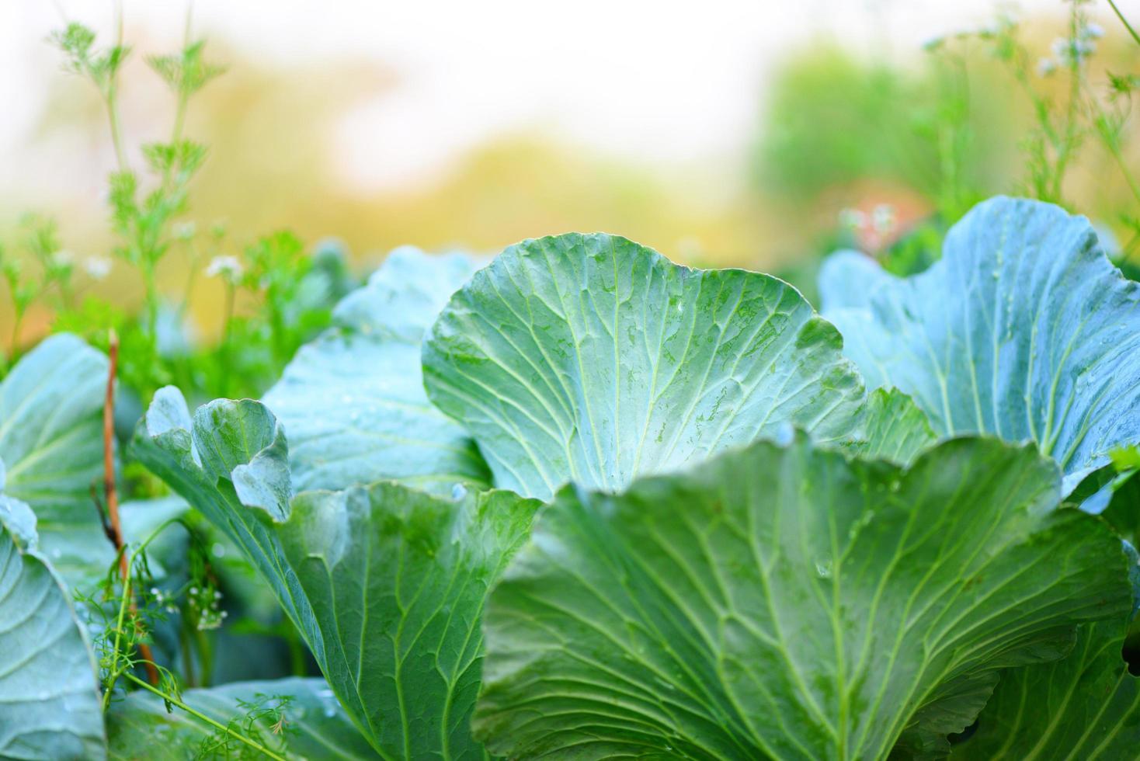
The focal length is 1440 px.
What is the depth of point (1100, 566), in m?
0.666
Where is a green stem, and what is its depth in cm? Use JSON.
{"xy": [117, 639], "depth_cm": 77.3}
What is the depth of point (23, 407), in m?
0.972
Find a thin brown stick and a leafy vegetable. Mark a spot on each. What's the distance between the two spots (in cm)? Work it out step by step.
Thin brown stick: at (113, 492), depth ≈ 93.4 cm
Leafy vegetable: at (628, 363), depth ≈ 76.7 cm
Gap across the image ≈ 33.8 cm
Depth gap = 93.4 − 76.7 = 16.7 cm
Total distance = √(gap across the image² + depth gap²) = √(33.8² + 16.7²) = 37.7 cm
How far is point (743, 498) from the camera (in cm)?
62.4
